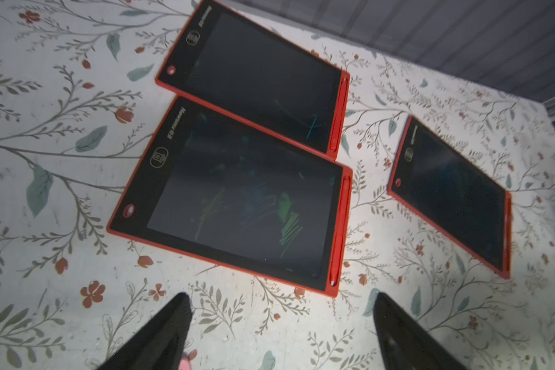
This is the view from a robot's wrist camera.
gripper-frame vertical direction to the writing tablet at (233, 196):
down
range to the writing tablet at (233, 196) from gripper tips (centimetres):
13.6
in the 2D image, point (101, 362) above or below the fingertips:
below
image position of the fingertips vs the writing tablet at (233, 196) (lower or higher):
lower
